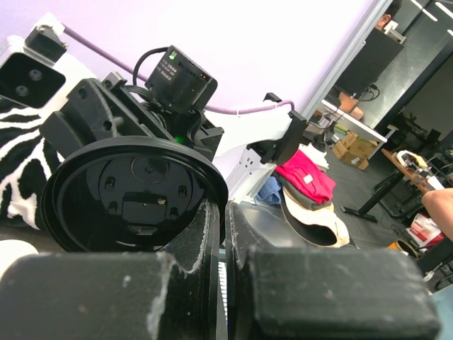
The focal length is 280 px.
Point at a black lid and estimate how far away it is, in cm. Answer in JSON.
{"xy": [124, 194], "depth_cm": 15.4}
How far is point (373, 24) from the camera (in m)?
0.754
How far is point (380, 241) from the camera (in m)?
2.920
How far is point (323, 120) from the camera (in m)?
1.121
